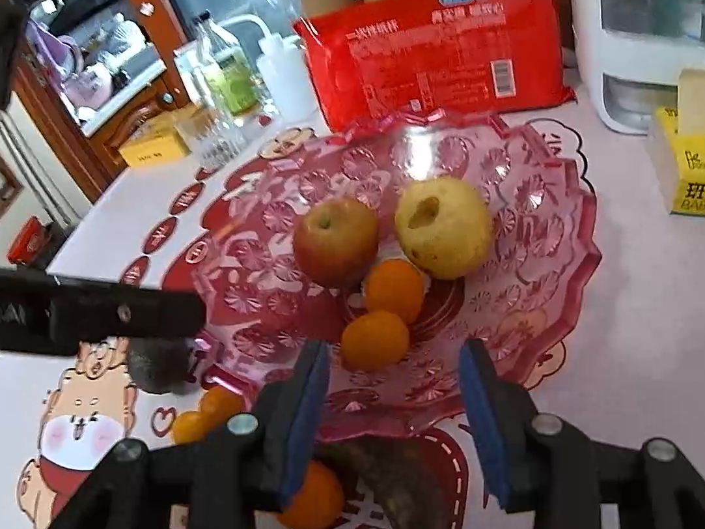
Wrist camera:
1. Asked to hand over the left-hand one of the two as seen in the picture, which would you give, the white appliance at column 685, row 12 or the red apple at column 336, row 240?
The red apple
2. If the red apple at column 336, row 240 were nudged slightly to the left in the image, would the gap between it and the white appliance at column 685, row 12 in the photo shrink?
No
3. After a 90-degree clockwise rotation of the image, is the dark avocado at column 157, row 367 positioned above or below the overripe banana at column 392, row 500?
Above
4. Sweeping a vertical line from the image's left edge toward its right, would it reach the yellow apple at column 444, row 230 before the dark avocado at column 157, row 367?
No
